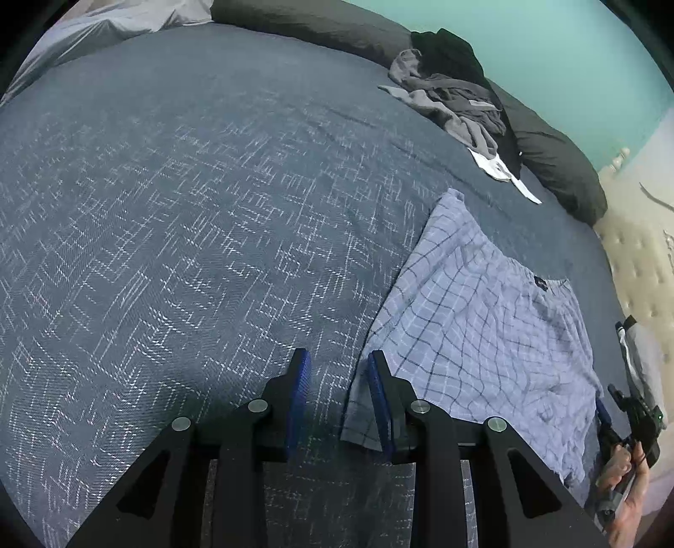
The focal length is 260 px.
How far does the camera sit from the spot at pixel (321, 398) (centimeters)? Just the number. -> 11.7
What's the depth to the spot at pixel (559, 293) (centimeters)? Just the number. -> 26.5
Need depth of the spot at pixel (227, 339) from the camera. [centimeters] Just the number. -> 11.1
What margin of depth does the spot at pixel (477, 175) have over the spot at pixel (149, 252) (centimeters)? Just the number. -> 25.5
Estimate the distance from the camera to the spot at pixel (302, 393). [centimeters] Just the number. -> 9.7
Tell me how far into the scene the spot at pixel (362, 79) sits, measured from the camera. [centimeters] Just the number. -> 42.7
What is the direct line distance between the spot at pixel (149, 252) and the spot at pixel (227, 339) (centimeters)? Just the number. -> 6.2
